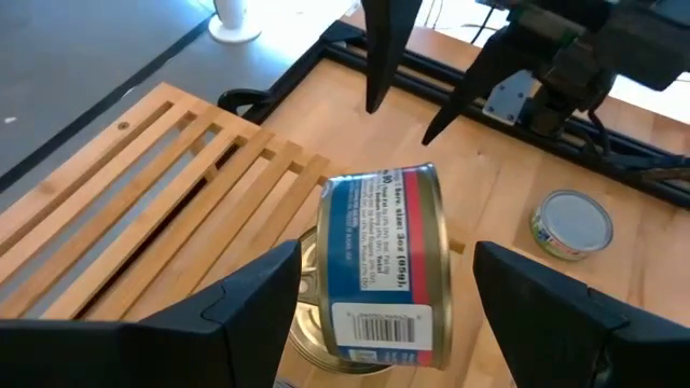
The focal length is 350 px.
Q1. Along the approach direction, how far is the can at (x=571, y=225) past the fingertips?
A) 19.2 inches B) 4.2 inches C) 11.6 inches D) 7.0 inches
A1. C

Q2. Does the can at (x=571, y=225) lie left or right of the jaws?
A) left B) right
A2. B

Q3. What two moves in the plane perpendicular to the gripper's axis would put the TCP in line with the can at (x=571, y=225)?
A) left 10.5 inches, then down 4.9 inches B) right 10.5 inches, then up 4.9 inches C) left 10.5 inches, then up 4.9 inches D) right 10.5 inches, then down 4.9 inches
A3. D

